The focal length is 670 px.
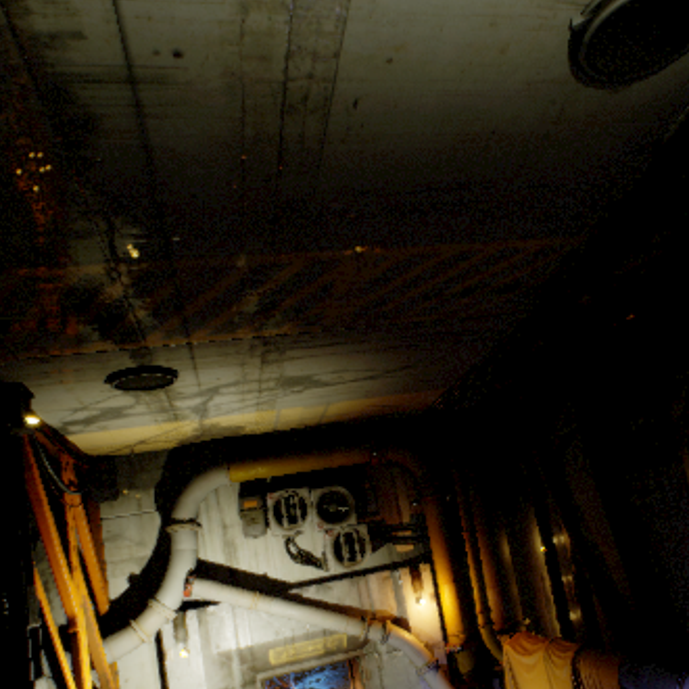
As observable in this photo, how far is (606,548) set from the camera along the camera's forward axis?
1029 centimetres

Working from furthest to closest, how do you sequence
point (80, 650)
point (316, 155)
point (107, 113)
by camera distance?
point (80, 650)
point (316, 155)
point (107, 113)

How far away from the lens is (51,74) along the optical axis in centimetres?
389

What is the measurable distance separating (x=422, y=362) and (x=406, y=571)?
4884 millimetres

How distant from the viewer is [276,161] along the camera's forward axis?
4863 millimetres

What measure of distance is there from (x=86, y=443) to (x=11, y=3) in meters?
9.44

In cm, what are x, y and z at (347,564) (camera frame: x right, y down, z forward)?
(8, 427, 1244)

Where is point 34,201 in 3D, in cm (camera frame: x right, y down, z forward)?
(-203, -90, 494)

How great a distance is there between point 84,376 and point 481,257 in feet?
16.3

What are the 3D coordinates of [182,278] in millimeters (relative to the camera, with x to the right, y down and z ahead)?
(-1413, -533, 6366)

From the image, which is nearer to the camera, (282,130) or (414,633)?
(282,130)

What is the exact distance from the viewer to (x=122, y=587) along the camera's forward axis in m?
12.4

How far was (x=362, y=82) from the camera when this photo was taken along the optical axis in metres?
4.22

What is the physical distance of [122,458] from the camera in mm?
13203

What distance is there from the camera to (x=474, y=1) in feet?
12.3

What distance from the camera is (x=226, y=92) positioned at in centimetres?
417

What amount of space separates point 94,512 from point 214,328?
6.76 meters

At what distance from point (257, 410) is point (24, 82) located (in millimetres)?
8012

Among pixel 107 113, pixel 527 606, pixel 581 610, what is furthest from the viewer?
pixel 527 606

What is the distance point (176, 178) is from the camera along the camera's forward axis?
16.1 feet

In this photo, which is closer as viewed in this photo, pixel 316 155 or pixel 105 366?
pixel 316 155

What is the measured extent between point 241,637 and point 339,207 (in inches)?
371

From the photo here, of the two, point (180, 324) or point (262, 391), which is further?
point (262, 391)
